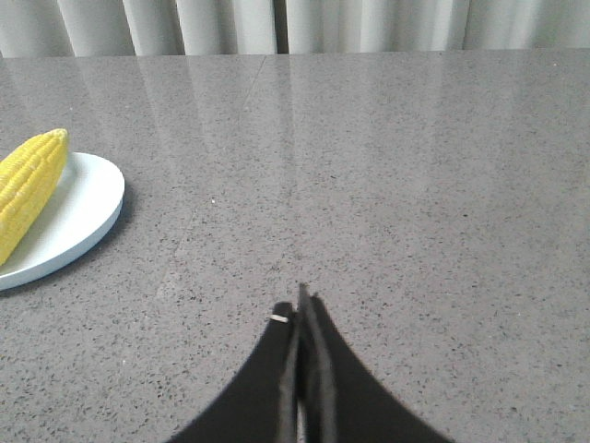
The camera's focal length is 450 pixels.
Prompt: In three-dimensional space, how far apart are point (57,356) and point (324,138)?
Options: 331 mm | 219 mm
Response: 331 mm

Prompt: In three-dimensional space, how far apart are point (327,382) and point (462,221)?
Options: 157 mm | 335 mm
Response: 335 mm

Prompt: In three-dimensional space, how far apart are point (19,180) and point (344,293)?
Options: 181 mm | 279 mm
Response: 279 mm

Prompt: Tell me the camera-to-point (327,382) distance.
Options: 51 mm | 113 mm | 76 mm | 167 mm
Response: 76 mm

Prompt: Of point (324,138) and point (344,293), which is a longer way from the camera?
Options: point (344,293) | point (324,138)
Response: point (324,138)

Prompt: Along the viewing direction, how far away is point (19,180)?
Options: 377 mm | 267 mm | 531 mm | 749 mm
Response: 377 mm

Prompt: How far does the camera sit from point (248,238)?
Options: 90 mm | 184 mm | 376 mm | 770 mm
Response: 376 mm

